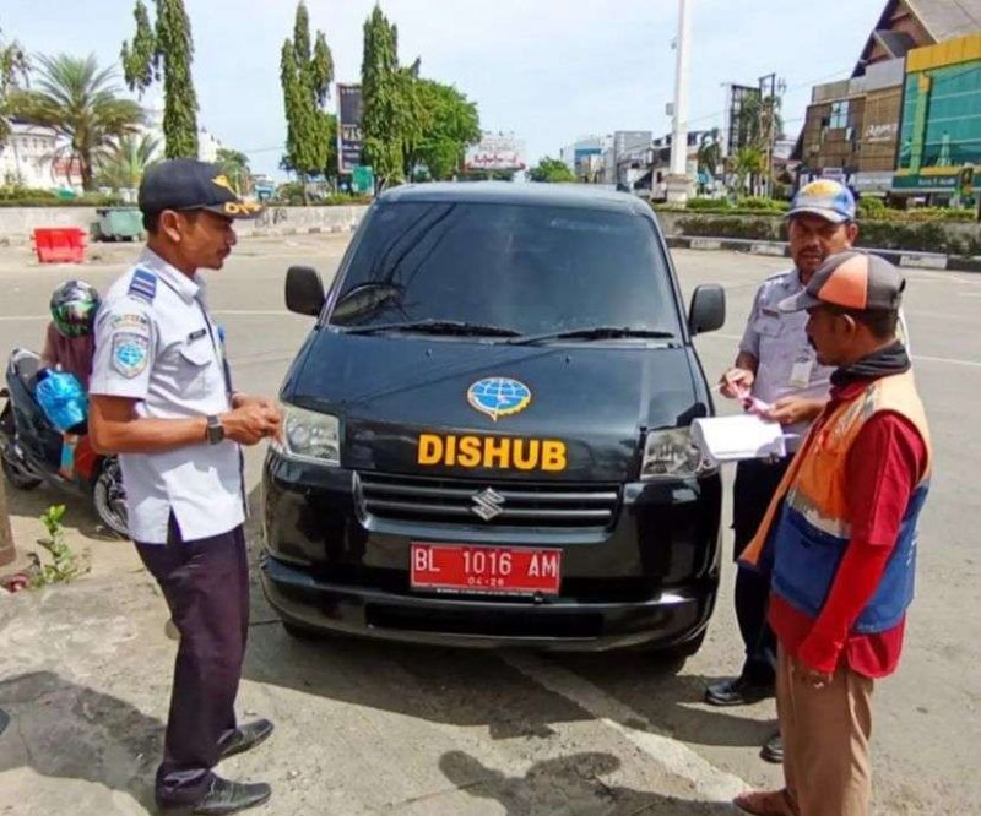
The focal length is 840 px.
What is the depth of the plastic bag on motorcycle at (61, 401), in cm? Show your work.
Opposite edges: (61, 370), (61, 433)
True size ≈ 32.0 cm
Apparent size = 433 − 370 = 63 px
Distance from the camera = focal length × true size ÷ apparent size = 840 × 32.0 ÷ 63 = 426.7 cm
